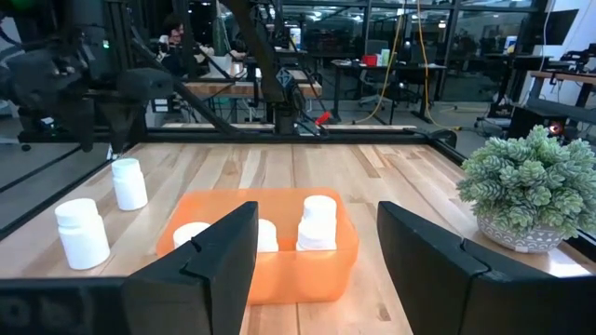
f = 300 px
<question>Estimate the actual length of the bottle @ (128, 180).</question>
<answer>7.9 centimetres.</answer>
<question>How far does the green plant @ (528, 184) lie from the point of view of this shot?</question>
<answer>32.5 centimetres.</answer>
